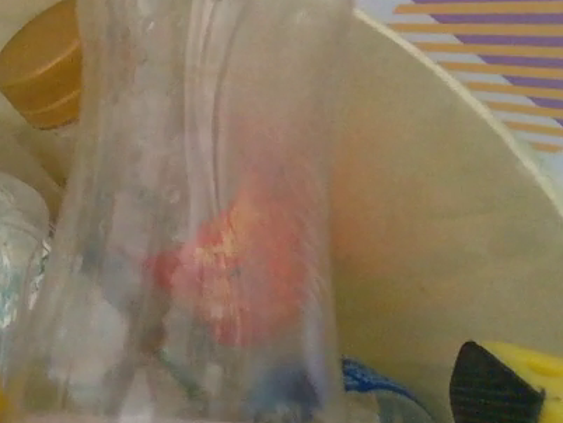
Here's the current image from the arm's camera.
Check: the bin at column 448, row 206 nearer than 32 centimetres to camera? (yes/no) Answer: Yes
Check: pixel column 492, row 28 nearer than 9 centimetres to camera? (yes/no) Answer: No
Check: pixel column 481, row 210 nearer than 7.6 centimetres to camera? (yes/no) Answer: No
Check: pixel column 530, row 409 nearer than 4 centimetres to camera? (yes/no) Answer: No
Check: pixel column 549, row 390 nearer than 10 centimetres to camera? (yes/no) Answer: Yes
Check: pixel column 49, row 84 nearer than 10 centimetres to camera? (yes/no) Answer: No
